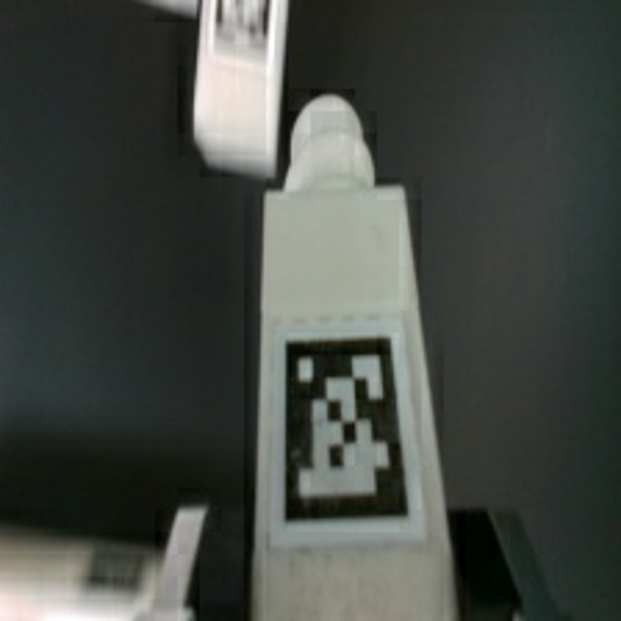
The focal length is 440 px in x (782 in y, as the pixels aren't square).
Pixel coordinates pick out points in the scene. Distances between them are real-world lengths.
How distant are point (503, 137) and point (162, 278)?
0.16 metres

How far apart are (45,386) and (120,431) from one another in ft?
0.11

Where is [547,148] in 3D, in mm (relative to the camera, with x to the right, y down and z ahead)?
(108, -41, 205)

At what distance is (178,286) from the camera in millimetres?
191

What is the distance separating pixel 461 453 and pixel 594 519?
0.07 meters

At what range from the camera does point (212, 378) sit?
19.5cm

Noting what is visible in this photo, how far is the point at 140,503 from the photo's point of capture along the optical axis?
195 mm

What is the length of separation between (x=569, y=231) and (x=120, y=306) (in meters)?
0.21

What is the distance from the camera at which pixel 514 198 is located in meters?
0.20

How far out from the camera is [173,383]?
19.3 cm

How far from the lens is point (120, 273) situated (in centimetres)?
18.9

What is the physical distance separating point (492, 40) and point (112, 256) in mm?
176

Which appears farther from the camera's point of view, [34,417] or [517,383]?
[517,383]

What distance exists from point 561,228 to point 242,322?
0.15m

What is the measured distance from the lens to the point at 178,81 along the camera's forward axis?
18.7 centimetres

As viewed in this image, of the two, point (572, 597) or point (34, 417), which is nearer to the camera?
point (34, 417)

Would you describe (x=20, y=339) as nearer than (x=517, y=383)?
Yes

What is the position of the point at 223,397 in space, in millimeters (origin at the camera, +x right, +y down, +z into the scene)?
(-41, 23, 196)

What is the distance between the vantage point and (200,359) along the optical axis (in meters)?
0.19

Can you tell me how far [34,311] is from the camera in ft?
0.61

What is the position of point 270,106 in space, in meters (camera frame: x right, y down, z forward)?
(-0.017, -0.043, 0.167)
